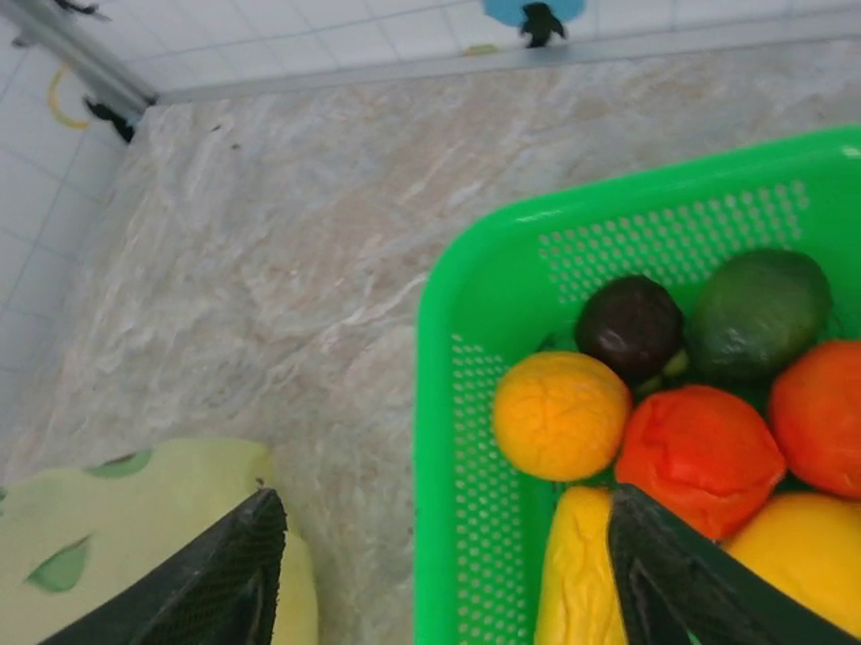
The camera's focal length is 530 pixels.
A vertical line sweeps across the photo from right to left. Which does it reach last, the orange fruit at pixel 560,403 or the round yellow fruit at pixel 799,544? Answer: the orange fruit
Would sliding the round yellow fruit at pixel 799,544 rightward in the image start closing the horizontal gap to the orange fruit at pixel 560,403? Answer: no
